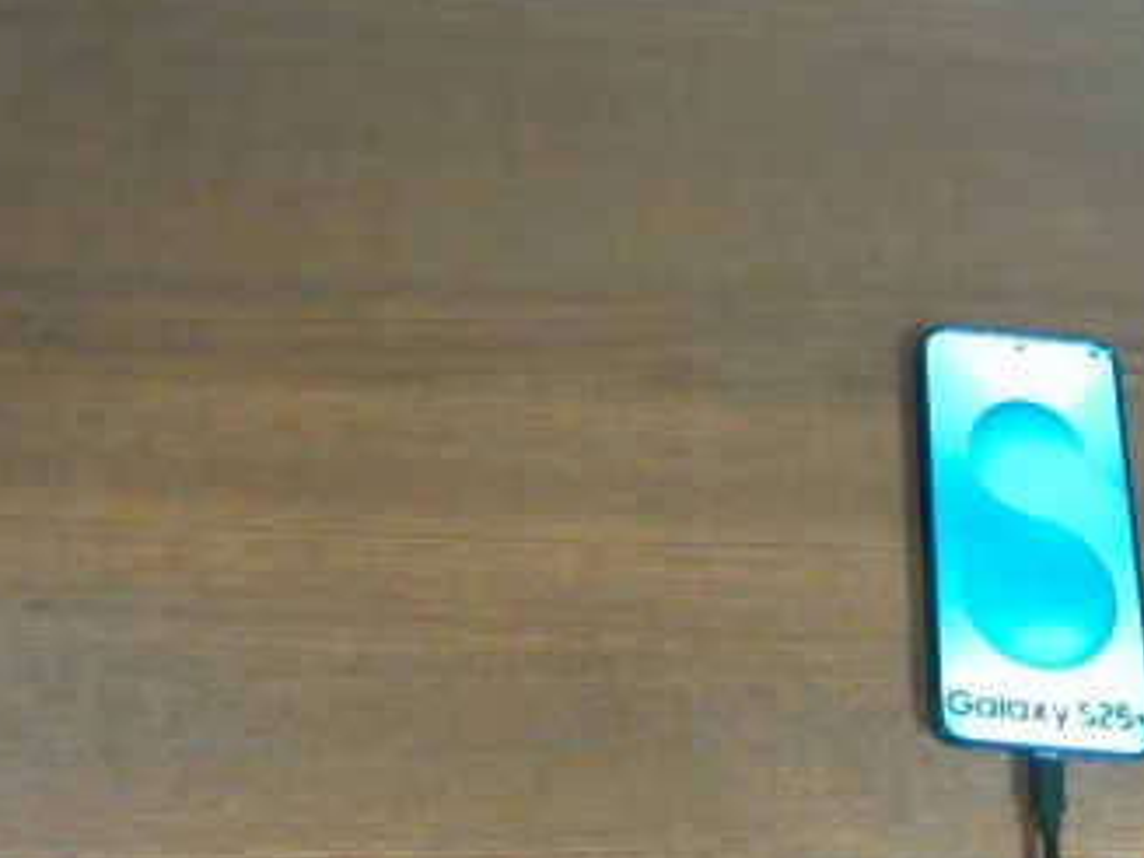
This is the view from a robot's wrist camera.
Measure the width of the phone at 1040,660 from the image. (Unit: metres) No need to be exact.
0.07
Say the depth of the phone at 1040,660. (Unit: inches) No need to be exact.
15
